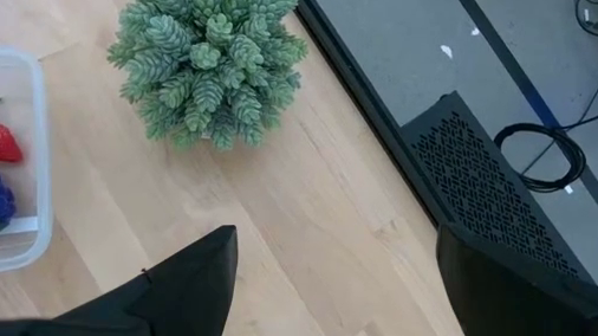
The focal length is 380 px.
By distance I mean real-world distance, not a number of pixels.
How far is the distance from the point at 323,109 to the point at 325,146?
40 millimetres

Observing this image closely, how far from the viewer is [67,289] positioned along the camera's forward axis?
0.320 metres

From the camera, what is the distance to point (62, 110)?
34.9cm

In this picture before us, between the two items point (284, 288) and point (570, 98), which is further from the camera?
point (570, 98)

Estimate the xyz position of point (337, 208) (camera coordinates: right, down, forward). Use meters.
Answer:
(0.039, 0.041, 0.387)

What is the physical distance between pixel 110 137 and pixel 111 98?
3.8cm

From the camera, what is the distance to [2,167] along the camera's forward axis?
0.328 m

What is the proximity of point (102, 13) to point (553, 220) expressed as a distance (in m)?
1.640

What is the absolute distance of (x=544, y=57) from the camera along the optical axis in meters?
1.606

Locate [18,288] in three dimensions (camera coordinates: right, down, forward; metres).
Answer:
(-0.233, 0.100, 0.312)

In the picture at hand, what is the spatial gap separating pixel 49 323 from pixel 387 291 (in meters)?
0.376

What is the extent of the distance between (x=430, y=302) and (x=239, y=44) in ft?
1.018

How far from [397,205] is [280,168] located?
0.129 m

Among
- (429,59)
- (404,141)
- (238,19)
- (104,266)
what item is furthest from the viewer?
(429,59)

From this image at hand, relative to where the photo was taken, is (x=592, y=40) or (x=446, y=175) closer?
(x=446, y=175)

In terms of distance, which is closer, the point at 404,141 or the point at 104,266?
the point at 104,266

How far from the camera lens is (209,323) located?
0.270 feet

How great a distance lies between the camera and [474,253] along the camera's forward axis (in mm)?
85

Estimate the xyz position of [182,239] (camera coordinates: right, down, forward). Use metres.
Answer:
(-0.107, 0.066, 0.349)

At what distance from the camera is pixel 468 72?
150.2 centimetres

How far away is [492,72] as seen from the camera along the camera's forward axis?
1529 mm

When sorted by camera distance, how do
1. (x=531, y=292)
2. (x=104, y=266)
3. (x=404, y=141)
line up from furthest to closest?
(x=404, y=141) → (x=104, y=266) → (x=531, y=292)

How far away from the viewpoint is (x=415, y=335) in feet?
1.238
